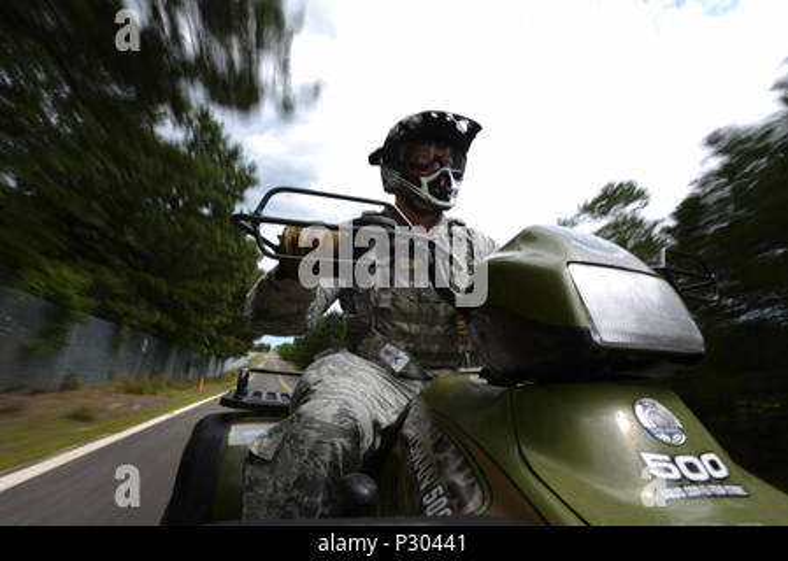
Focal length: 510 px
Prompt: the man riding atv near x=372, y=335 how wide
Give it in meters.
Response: 0.62 m.

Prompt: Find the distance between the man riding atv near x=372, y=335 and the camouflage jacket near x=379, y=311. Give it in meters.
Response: 0.08 m.

